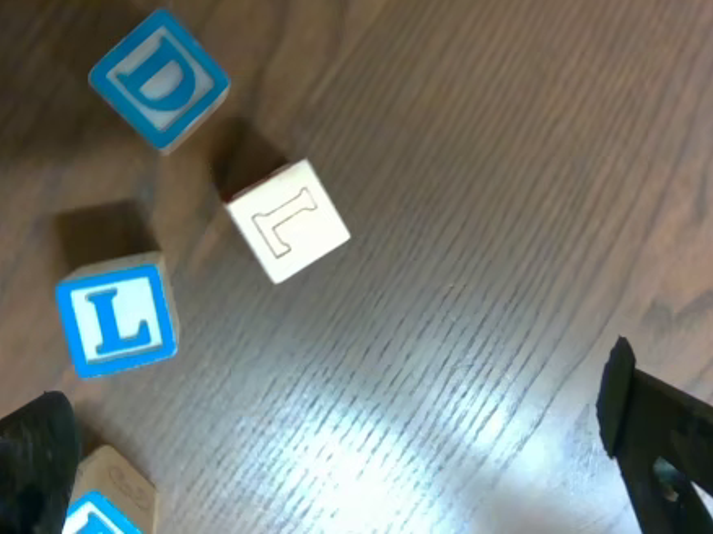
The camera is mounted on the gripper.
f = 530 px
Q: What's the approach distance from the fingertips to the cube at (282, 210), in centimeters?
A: 8.7
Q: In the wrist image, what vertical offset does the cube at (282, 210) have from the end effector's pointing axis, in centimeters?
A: 0.8 up
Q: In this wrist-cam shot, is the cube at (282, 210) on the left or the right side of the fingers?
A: left
